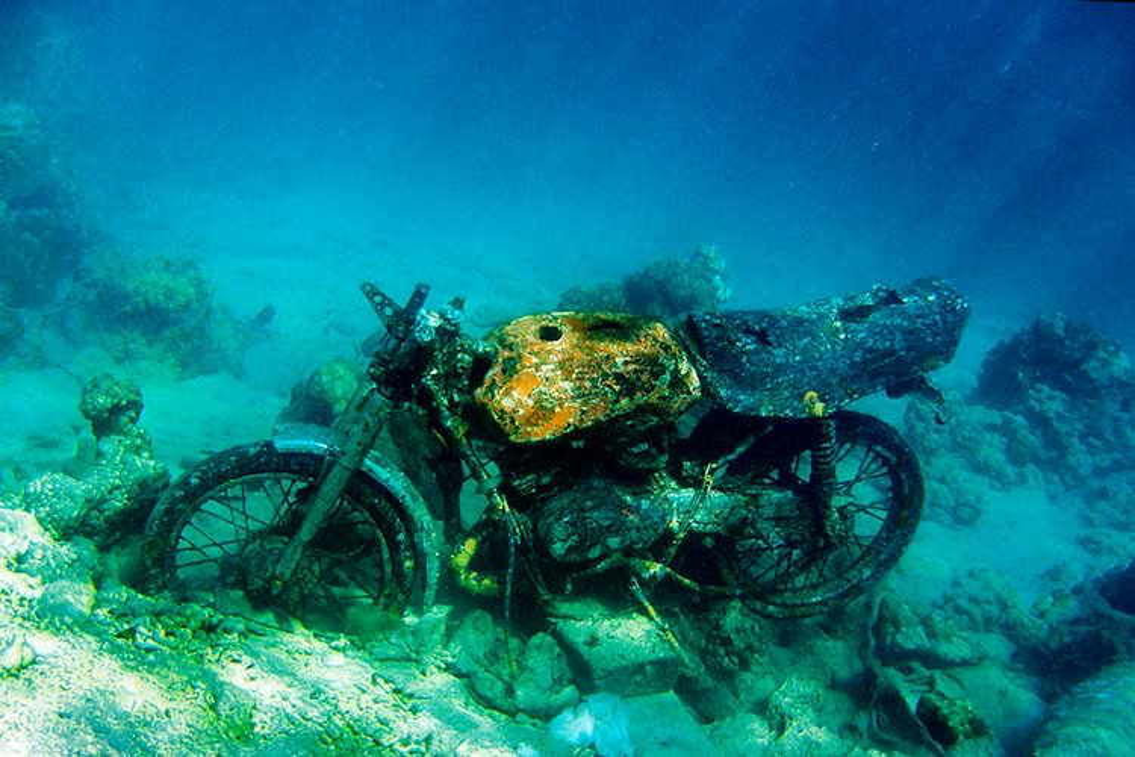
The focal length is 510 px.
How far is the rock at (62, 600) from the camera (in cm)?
243.0
